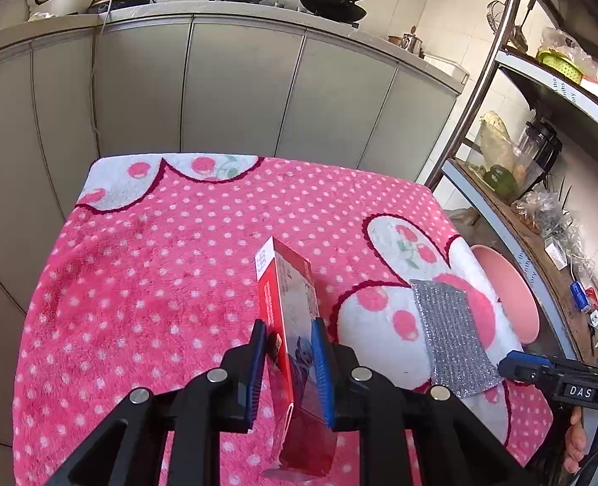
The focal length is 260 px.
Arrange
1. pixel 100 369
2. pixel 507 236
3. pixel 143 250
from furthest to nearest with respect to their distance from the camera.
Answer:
pixel 507 236, pixel 143 250, pixel 100 369

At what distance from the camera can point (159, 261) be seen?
0.634 feet

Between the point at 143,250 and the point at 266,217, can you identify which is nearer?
the point at 143,250

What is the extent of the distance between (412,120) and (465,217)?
1.971 feet

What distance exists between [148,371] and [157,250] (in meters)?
0.106

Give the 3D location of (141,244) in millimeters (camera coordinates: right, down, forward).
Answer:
(-139, -1, 199)

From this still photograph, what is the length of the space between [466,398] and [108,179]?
1.432ft

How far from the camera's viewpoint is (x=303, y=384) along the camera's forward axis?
97 mm

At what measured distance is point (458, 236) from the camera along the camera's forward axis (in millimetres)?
336

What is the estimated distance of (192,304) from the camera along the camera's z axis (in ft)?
0.578

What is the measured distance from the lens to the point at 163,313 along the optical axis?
163mm

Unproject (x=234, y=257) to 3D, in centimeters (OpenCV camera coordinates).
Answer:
(-5.6, 1.2, 21.9)

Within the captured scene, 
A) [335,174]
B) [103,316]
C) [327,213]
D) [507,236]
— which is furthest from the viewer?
[507,236]

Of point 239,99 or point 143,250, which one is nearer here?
point 143,250

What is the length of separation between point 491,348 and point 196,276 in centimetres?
31.6

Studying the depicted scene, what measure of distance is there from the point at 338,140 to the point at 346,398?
1.125 meters

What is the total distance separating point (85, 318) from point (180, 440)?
15.9 cm

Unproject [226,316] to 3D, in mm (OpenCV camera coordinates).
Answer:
(-53, 53, 179)

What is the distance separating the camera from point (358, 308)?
21.7 cm

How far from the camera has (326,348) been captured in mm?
93

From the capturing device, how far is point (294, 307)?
0.425 ft

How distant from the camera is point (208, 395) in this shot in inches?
2.51

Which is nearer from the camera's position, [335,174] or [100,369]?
[100,369]
